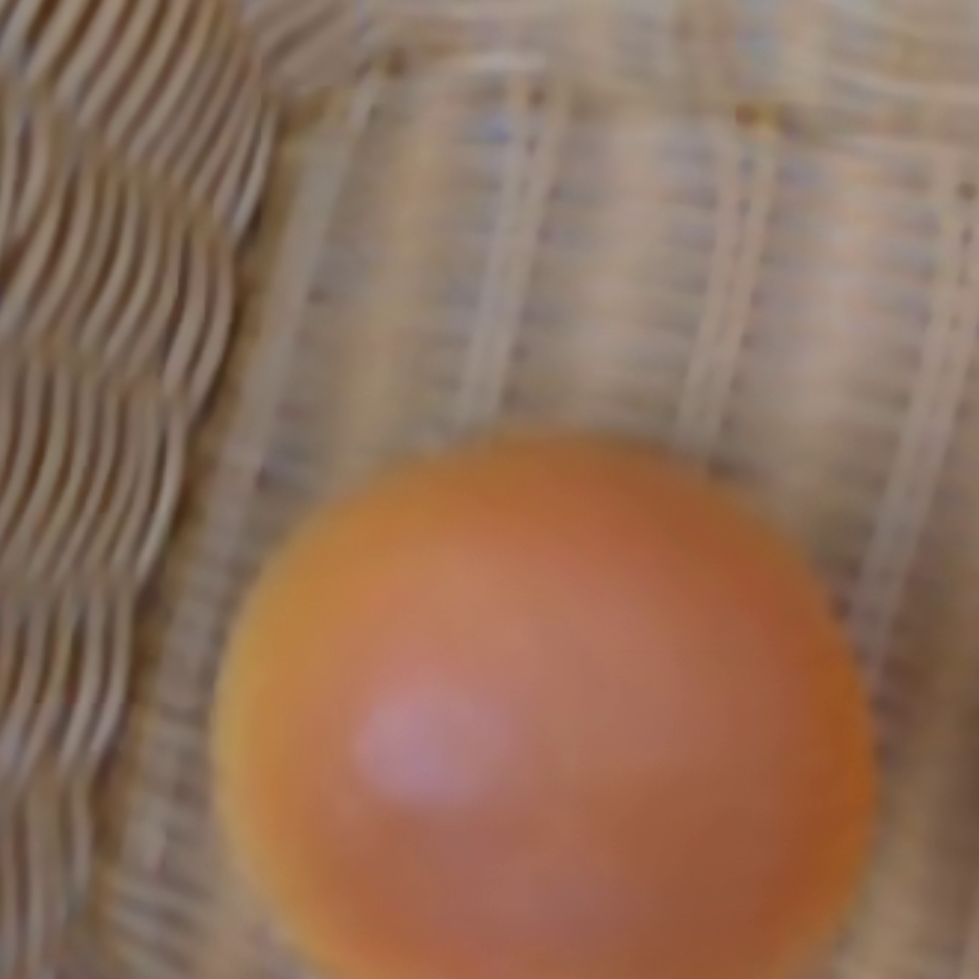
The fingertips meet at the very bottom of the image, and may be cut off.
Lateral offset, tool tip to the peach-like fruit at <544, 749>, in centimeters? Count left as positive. -1.7
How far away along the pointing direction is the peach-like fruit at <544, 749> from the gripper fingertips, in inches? 2.1
